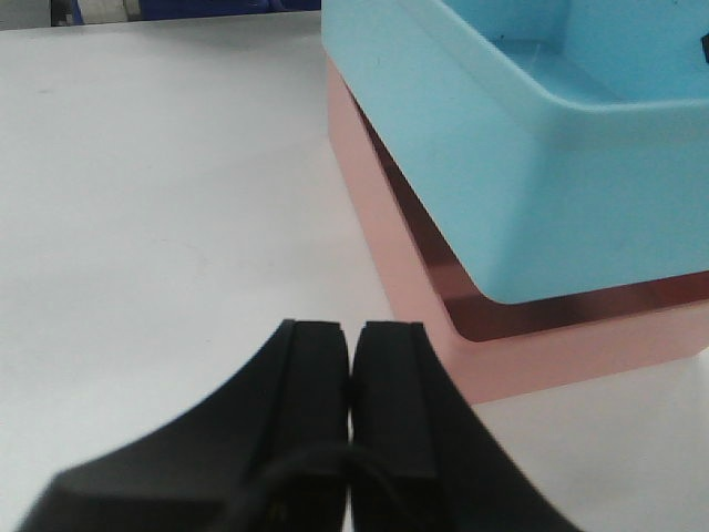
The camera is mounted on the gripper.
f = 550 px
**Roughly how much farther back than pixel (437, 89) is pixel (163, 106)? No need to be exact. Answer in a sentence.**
Taking pixel (437, 89) as the reference, pixel (163, 106) is farther away by 303 millimetres.

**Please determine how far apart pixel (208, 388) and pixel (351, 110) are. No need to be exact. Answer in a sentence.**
The real-world distance between pixel (208, 388) and pixel (351, 110) is approximately 223 millimetres.

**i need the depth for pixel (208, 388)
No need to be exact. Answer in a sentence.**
The z-distance from the camera to pixel (208, 388) is 339 millimetres.

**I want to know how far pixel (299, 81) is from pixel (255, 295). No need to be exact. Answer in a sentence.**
In the real scene, pixel (299, 81) and pixel (255, 295) are separated by 288 millimetres, point to point.

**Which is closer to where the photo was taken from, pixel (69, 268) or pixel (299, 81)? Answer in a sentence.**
Depth-wise, of pixel (69, 268) and pixel (299, 81), the nearer is pixel (69, 268).

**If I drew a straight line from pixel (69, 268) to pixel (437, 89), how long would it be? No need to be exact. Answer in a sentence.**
Going straight from pixel (69, 268) to pixel (437, 89) covers 308 millimetres.

